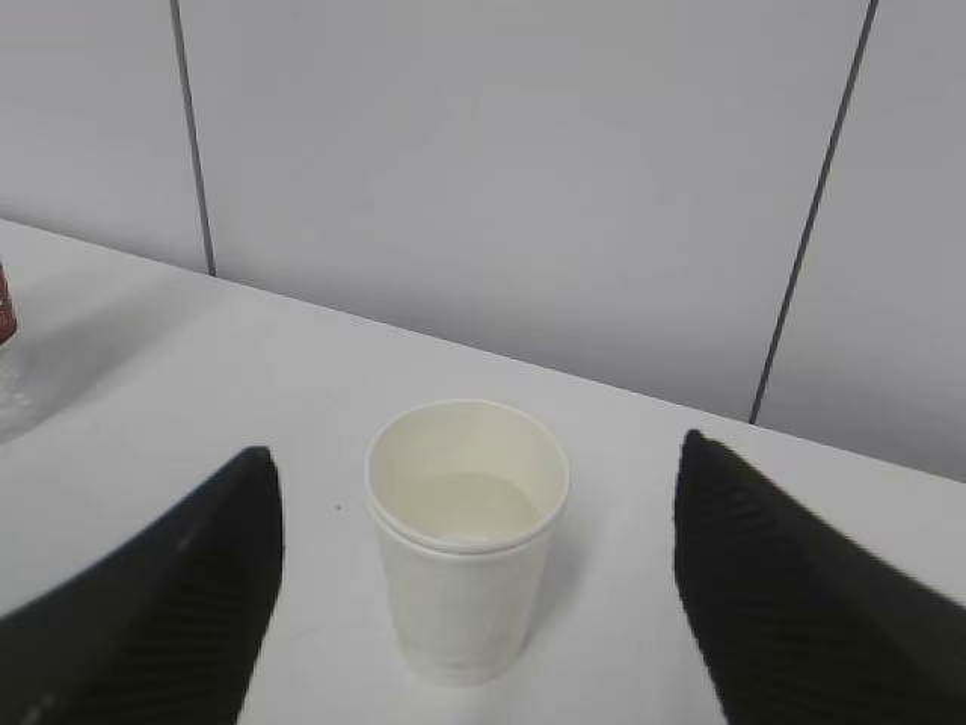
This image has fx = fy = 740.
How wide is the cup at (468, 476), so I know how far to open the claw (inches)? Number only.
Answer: 2.3
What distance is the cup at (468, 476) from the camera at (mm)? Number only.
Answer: 287
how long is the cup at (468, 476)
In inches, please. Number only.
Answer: 4.1
